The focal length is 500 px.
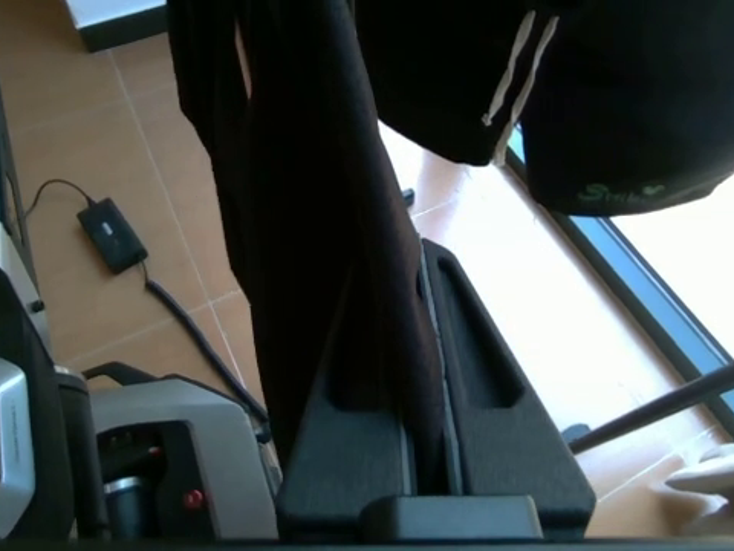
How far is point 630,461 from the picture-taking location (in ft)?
3.667

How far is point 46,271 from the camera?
4.236ft

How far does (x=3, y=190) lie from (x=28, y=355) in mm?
156

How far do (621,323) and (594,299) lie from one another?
0.091 m

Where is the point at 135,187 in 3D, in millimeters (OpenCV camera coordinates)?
(-674, -257, 1434)

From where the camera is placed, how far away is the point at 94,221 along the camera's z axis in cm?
133.2

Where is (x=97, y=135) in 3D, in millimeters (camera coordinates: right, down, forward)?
(-836, -435, 1519)

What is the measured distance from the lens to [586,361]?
4.015ft

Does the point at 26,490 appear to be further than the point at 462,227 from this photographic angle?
No

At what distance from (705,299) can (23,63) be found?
2229 mm

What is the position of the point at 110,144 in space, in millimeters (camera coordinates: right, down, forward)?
(-784, -402, 1503)

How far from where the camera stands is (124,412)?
2.870 ft

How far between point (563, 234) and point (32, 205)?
151.6cm

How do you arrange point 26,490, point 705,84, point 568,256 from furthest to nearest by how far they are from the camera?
1. point 568,256
2. point 705,84
3. point 26,490

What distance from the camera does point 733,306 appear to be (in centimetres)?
122.9

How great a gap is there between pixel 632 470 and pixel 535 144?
2.868ft

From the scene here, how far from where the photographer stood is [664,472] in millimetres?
1109

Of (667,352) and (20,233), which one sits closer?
(20,233)

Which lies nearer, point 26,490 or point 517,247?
point 26,490

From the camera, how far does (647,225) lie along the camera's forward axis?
136.2 cm

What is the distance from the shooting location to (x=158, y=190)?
143.3 cm

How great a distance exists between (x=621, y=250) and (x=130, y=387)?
1248 millimetres

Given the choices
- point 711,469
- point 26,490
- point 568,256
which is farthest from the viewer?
point 568,256
